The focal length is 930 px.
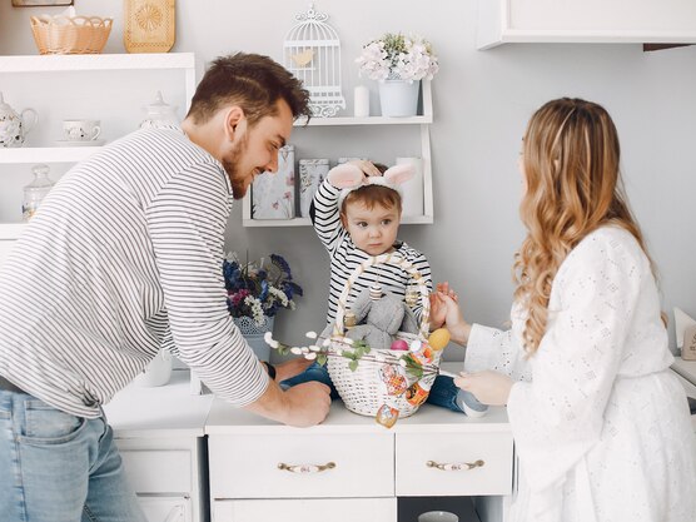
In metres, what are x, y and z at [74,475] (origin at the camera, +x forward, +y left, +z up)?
(1.66, 0.49, -0.38)

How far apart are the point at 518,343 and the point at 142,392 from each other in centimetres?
98

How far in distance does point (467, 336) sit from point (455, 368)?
0.36m

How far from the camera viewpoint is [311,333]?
2044mm

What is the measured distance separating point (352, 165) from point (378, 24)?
51 centimetres

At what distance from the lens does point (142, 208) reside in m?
1.64

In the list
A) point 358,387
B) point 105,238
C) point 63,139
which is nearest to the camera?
point 105,238

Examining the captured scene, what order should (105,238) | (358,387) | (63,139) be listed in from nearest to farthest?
(105,238), (358,387), (63,139)

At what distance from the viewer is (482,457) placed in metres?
2.07

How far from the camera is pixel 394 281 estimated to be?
7.74 ft

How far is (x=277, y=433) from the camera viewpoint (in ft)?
6.69

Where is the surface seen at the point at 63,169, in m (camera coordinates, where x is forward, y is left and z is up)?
(2.55, 0.78, 0.25)

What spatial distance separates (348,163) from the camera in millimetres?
2232

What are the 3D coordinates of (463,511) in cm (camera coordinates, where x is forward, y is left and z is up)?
(245, -31, -66)

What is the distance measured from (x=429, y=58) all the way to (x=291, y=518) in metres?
1.17

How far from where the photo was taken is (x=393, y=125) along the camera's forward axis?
2528 mm

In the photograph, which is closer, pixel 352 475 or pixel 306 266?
pixel 352 475

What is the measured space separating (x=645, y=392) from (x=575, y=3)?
1.00 m

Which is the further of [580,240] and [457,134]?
[457,134]

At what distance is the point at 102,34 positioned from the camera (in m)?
2.33

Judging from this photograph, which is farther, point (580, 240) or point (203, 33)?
point (203, 33)

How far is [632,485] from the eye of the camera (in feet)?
5.36

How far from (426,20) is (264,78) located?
2.73 feet
